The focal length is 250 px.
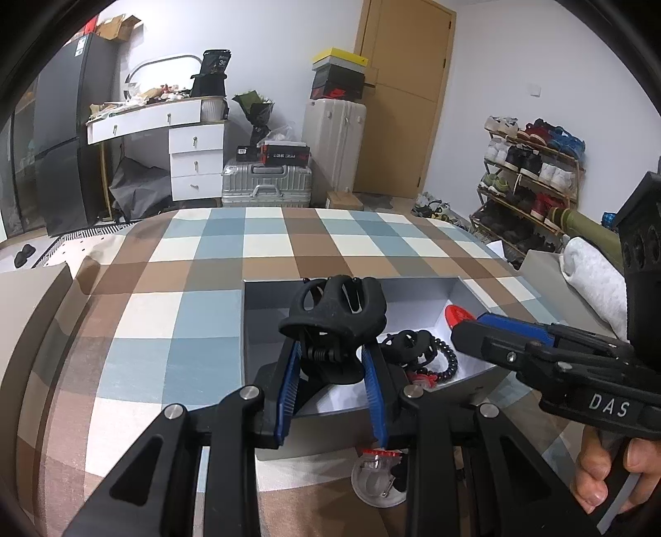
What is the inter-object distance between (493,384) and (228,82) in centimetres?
201.1

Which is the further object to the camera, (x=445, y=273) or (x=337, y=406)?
(x=445, y=273)

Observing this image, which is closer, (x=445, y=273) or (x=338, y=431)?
(x=338, y=431)

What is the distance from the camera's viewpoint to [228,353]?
18.3 cm

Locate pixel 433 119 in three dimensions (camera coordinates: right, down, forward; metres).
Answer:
(0.937, -1.486, 1.830)

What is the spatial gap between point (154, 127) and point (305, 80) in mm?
1084

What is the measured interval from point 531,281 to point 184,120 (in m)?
1.621

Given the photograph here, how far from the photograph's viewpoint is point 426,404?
7.2 centimetres

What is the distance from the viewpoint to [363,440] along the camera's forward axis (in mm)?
133

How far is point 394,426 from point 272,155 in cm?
131.2

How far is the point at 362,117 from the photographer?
128.1 centimetres

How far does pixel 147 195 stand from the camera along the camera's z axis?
1.233 meters

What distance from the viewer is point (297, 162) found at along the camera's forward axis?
47.17 inches

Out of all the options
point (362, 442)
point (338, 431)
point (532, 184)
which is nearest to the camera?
point (338, 431)

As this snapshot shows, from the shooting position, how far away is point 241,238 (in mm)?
334

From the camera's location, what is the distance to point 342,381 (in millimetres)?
118

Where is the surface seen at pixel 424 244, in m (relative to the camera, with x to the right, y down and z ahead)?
(0.162, -0.066, 0.417)

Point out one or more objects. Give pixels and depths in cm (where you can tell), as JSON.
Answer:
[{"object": "clear clip", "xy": [378, 479]}, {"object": "bead string", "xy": [448, 359]}, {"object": "checked bed", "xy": [165, 289], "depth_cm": 22.6}]
